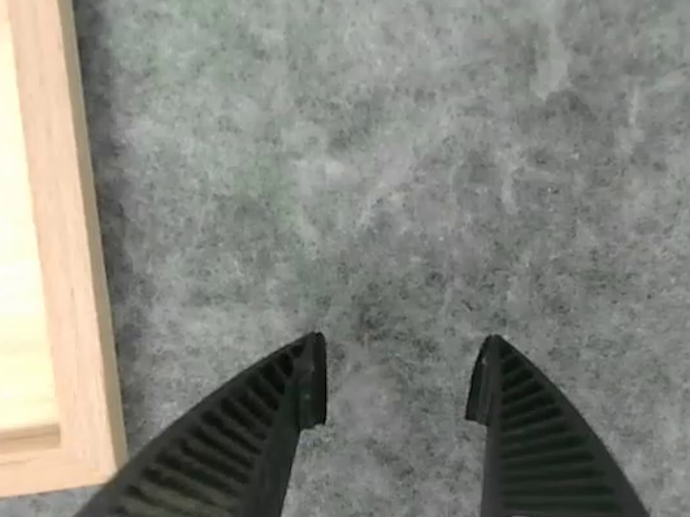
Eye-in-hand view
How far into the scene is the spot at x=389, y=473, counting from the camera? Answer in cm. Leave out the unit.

14.2

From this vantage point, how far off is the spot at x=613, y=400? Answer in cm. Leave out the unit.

14.8

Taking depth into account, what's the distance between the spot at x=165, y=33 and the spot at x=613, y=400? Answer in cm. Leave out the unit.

13.8

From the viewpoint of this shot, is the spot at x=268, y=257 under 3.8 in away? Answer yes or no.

No.

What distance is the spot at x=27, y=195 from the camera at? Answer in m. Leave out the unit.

0.128

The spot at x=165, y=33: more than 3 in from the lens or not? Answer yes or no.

Yes.

